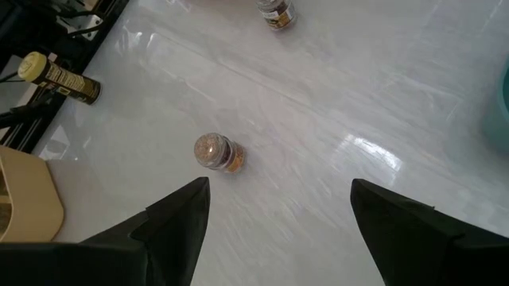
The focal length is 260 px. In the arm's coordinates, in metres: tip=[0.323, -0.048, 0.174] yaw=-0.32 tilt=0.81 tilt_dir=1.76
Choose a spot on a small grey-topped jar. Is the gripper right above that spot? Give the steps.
Small grey-topped jar: pixel (217, 152)
Spot straight below the gripper: (348, 211)
Offset right in the picture ≈ -0.116 m
Offset up in the picture ≈ 0.062 m
Picture right, in the arm's axes = (cos(yaw), sin(yaw)) = (cos(-0.32), sin(-0.32)) = (0.949, -0.315)
Picture up, in the arm's axes = (-sin(yaw), cos(yaw)) = (0.315, 0.949)
Move = offset right · picture right + offset up · picture up = -0.116 · (0.949, -0.315) + 0.062 · (0.315, 0.949) = (-0.091, 0.095) m
Target = tip + move = (0.323, -0.048) + (-0.091, 0.095) = (0.232, 0.047) m
Length of the move = √((-0.091)² + 0.095²) = 0.132 m
Lined up (within 0.02 m)? 0.132 ≥ 0.02, so no
